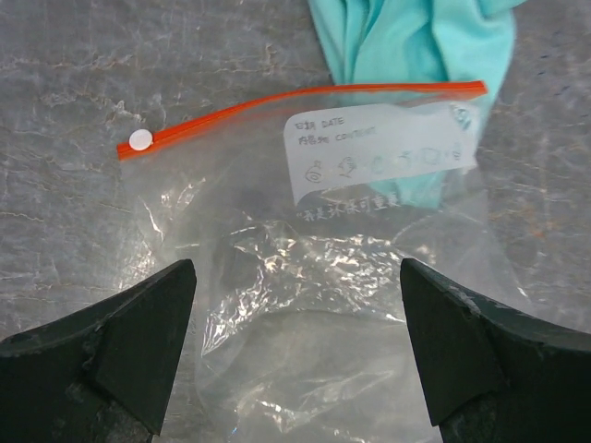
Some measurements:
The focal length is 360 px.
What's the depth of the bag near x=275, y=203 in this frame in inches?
10.8 inches
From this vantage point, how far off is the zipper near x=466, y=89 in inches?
10.0 inches
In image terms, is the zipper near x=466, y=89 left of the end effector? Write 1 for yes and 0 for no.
0
